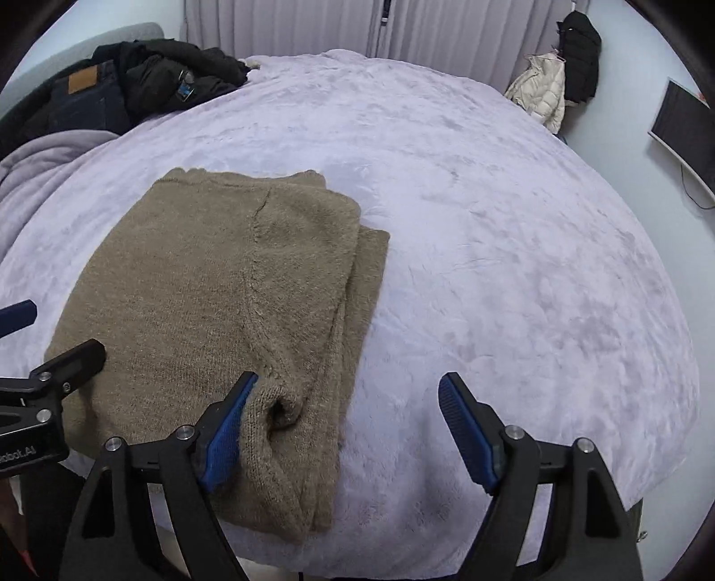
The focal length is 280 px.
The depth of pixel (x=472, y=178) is 31.1 cm.
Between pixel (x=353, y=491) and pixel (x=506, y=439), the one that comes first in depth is pixel (x=506, y=439).
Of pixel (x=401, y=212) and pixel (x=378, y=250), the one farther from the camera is pixel (x=401, y=212).
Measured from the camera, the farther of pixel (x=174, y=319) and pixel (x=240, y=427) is pixel (x=174, y=319).
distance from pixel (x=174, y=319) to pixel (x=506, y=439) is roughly 15.8 cm
